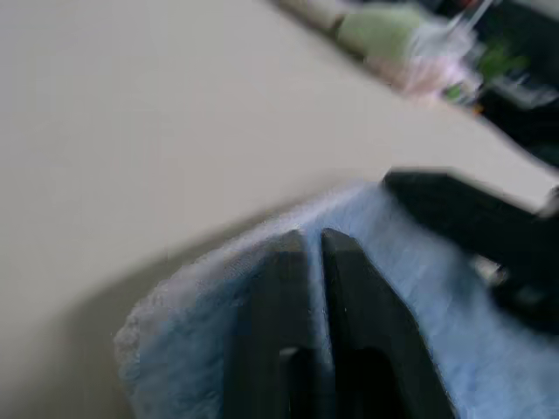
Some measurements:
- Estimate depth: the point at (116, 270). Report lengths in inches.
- Approximately 3.8 inches.
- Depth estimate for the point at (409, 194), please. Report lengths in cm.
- Maybe 16.3 centimetres.
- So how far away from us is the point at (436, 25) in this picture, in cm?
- Around 42.5 centimetres.
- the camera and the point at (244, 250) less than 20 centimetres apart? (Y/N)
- Y
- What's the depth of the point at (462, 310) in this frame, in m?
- Maybe 0.127 metres.
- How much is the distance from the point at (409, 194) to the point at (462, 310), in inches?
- roughly 2.3 inches
